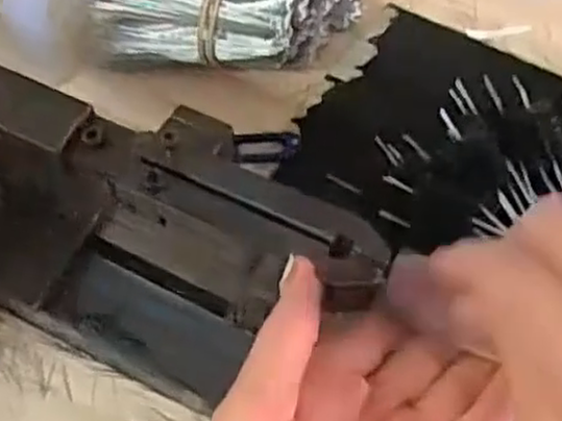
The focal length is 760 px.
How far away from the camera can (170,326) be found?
1.354ft

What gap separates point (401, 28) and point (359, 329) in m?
0.324

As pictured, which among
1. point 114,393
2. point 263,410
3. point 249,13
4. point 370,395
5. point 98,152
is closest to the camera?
point 263,410

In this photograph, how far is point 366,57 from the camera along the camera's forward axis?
0.555 metres

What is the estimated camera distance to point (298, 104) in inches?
21.16

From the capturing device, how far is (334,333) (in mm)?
298

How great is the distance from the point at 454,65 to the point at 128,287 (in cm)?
27.6

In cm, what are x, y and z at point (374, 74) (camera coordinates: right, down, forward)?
(6.7, -9.7, 54.4)

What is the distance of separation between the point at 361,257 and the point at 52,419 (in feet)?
0.725

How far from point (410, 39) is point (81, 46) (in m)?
0.238

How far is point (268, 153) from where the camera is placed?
503mm

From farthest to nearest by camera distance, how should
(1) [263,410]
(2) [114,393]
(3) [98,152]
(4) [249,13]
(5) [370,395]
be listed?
(4) [249,13]
(2) [114,393]
(3) [98,152]
(5) [370,395]
(1) [263,410]

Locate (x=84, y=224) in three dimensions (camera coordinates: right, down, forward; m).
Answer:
(-0.111, 0.008, 0.427)

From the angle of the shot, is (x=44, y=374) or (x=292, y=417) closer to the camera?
(x=292, y=417)

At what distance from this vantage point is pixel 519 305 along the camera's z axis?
24.7 centimetres

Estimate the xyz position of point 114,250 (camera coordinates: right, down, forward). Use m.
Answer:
(-0.094, 0.023, 0.430)

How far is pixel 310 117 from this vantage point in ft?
1.722

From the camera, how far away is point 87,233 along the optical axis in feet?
1.406

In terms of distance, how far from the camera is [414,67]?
0.539m

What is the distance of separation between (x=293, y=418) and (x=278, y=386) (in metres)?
0.012

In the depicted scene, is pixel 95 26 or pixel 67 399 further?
pixel 95 26

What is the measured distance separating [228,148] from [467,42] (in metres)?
0.284
